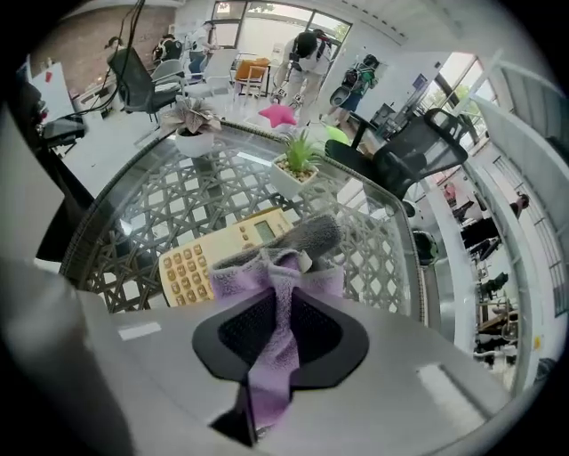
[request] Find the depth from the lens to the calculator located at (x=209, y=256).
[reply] around 11.5cm
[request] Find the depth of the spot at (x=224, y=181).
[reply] around 19.3cm
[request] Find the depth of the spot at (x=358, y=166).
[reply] around 79.0cm
